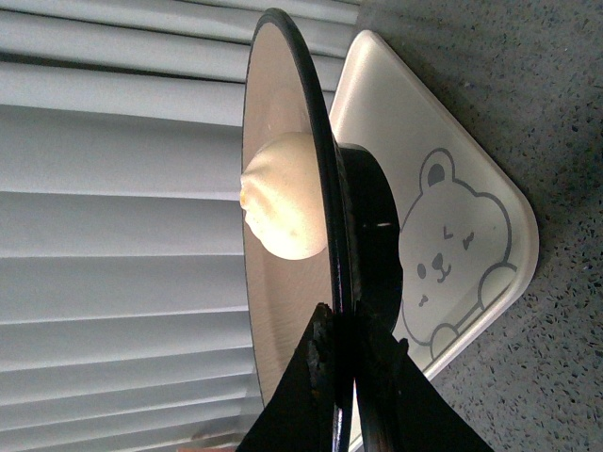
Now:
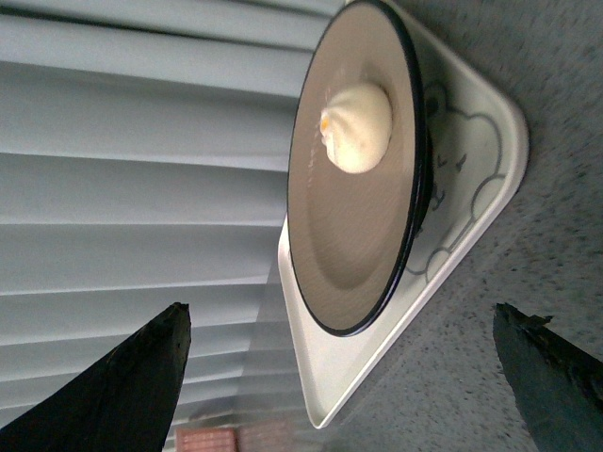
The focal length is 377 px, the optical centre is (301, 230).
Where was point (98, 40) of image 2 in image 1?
[101, 83]
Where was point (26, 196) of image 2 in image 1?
[29, 230]
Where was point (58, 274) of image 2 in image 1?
[61, 303]
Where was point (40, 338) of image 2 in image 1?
[41, 365]
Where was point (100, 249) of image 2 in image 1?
[103, 278]
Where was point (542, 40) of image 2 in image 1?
[554, 132]
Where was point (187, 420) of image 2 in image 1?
[189, 439]
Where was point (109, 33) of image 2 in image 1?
[112, 76]
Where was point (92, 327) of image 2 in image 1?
[94, 353]
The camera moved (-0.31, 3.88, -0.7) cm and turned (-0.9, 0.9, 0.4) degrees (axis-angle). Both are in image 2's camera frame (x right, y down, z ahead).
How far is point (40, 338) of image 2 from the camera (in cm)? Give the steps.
Match in image 1: (41, 365)
Lens distortion: small
Corrected for the turn = (41, 365) rotated by (0.9, -0.9, -0.4) degrees = (35, 362)
Disparity in y = 362 - 338 = 24 px
Pixels from centre = 362 - 230 = 132 px
Depth = (focal length · move down - pixels from centre · move ahead) / disparity = (377 · 3.88 - 132 · (-0.7)) / 24 = (1462.76 - (-92.4)) / 24 = 1555.16 / 24 = 64.8 cm
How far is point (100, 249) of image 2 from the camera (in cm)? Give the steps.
Match in image 1: (103, 278)
Lens distortion: small
Corrected for the turn = (103, 278) rotated by (0.9, -0.9, -0.4) degrees = (96, 274)
Disparity in y = 274 - 249 = 25 px
Pixels from centre = 274 - 230 = 44 px
Depth = (focal length · move down - pixels from centre · move ahead) / disparity = (377 · 3.88 - 44 · (-0.7)) / 25 = (1462.76 - (-30.8)) / 25 = 1493.56 / 25 = 59.7 cm
